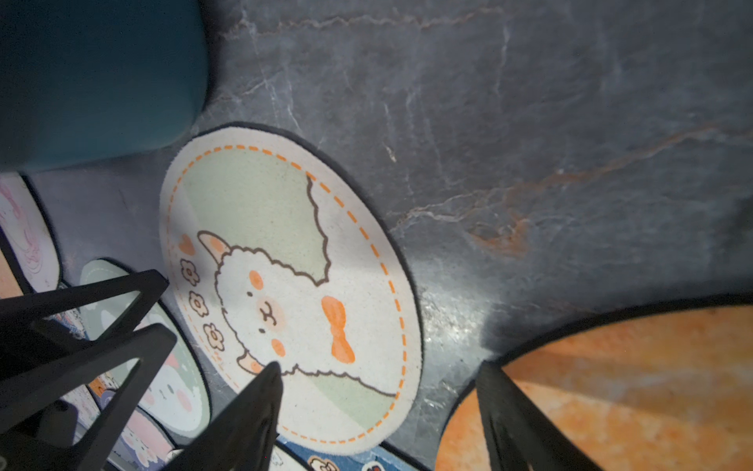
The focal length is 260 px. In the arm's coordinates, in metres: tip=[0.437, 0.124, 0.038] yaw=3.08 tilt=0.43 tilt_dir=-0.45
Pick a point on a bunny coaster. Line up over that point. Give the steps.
Bunny coaster: at (288, 282)
Where the gripper would land: (399, 338)
Error right in the picture ≈ -0.059 m
Error up in the picture ≈ 0.013 m
Picture right, in the arm's axes = (cos(yaw), sin(yaw)) = (cos(3.08), sin(3.08)) = (-0.998, 0.062)
Picture up, in the arm's axes = (-sin(yaw), cos(yaw)) = (-0.062, -0.998)
Move = error right · picture right + error up · picture up = -0.059 · (-0.998, 0.062) + 0.013 · (-0.062, -0.998) = (0.058, -0.017) m
Target = tip + move = (0.437, 0.124) + (0.058, -0.017) = (0.495, 0.107) m
Length of the move = √(0.058² + (-0.017)²) = 0.060 m
Lined up already (within 0.02 m)? 0.060 ≥ 0.02, so no
